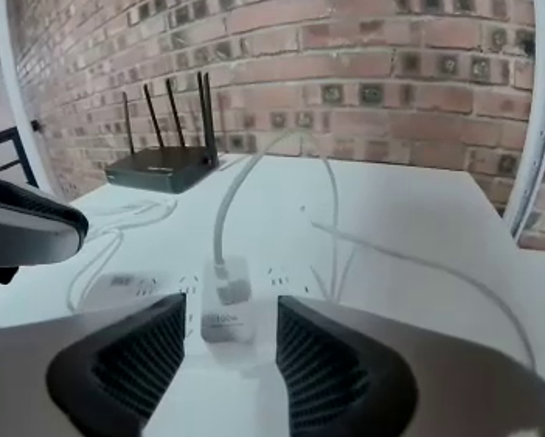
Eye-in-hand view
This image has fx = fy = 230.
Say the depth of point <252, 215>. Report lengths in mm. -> 358
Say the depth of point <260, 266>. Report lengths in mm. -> 268
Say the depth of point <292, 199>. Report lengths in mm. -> 392
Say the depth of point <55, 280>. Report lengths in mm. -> 232
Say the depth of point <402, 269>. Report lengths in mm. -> 248
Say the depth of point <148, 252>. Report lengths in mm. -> 288
